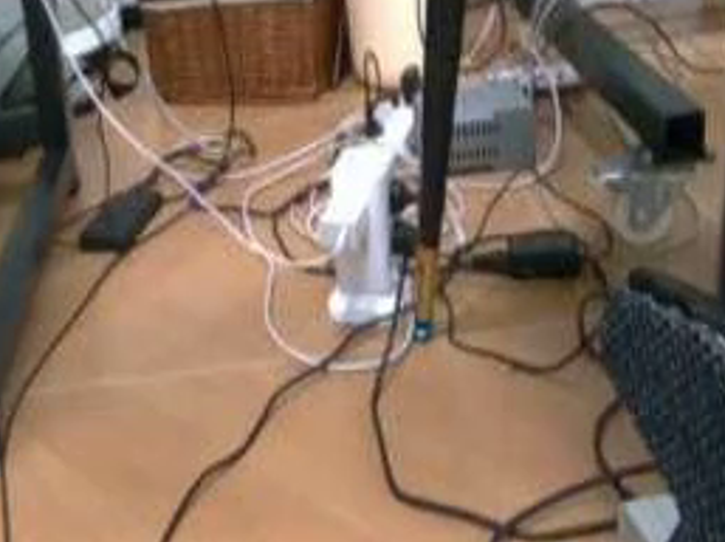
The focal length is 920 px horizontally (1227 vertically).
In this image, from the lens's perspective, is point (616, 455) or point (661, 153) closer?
point (616, 455)

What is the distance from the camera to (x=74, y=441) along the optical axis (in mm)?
1056

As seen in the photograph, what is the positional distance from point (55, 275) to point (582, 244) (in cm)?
78.2

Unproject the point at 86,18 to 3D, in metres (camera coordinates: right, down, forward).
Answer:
(-0.693, -0.479, 2.239)

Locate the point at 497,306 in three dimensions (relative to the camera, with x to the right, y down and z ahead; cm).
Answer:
(16.7, 3.5, 122.9)

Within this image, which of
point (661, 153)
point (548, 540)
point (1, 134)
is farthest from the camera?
point (1, 134)

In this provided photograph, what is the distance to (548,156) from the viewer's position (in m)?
1.59

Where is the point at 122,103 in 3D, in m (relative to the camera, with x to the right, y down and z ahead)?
(-0.556, -0.294, 2.087)

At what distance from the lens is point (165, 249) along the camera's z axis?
1.45 metres

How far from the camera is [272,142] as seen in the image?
177.5 cm

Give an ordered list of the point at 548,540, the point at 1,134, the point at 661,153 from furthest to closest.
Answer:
1. the point at 1,134
2. the point at 661,153
3. the point at 548,540

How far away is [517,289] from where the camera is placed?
126.1cm

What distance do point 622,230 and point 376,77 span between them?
76.4 centimetres

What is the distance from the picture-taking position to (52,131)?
1.62 meters

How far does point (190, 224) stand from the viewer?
1.52 metres

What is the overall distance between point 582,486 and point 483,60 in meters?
1.16

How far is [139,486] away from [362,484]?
0.24m

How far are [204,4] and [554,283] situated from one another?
96.7 centimetres

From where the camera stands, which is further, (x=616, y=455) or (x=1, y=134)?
(x=1, y=134)

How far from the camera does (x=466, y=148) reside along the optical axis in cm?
155.2

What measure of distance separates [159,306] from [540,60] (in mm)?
955

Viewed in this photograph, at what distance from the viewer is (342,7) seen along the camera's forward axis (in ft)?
6.61
